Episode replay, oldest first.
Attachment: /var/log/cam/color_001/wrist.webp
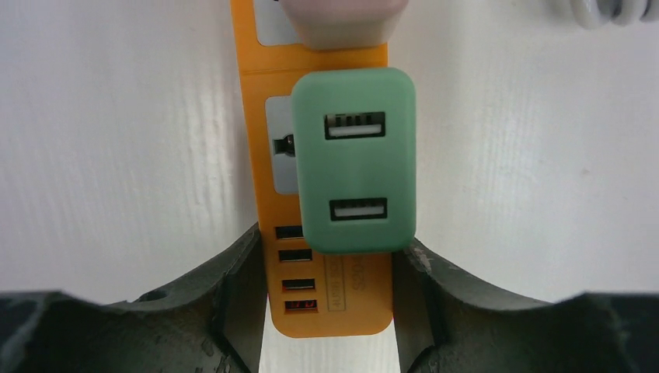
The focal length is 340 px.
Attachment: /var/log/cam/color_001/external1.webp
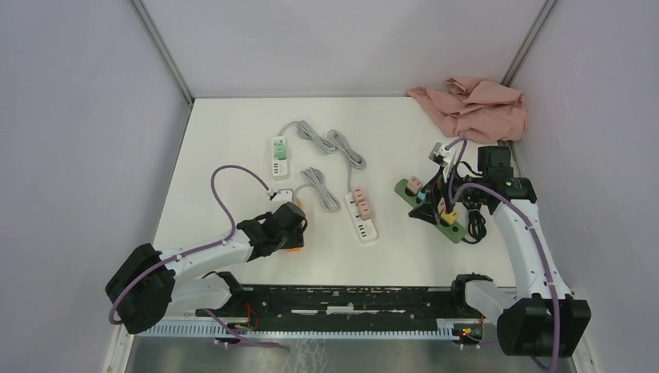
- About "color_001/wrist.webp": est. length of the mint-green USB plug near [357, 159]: 49 mm
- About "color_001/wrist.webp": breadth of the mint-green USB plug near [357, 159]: 31 mm
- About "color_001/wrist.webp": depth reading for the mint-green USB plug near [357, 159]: 87 mm
